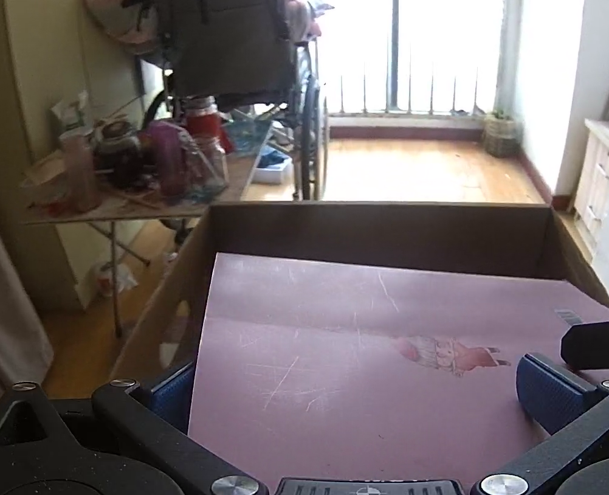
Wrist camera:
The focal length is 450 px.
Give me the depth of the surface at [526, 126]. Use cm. 201.5 centimeters.
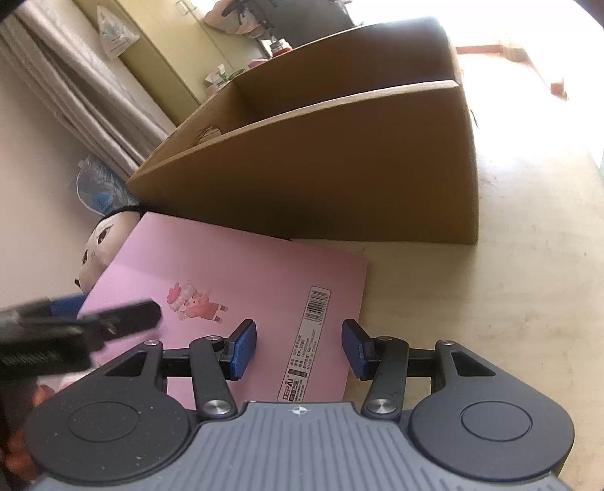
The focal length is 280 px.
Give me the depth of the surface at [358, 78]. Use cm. 34.9 centimeters.
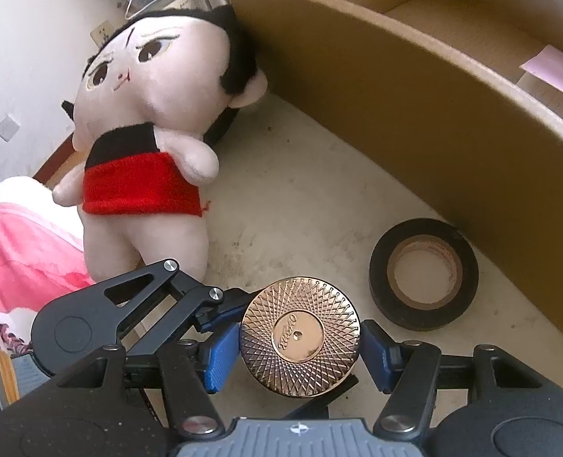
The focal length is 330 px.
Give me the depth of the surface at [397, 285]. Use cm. 19.3 centimeters.
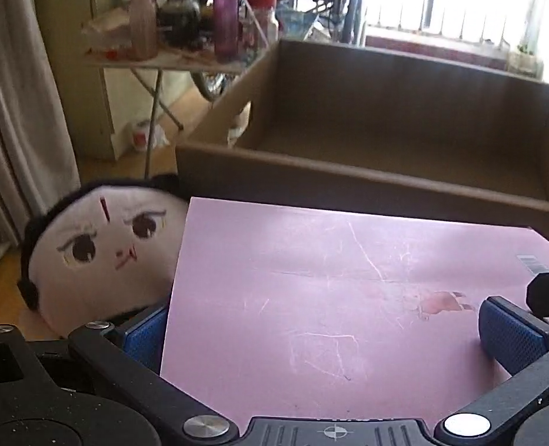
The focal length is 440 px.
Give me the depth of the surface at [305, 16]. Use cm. 129.9 centimeters.
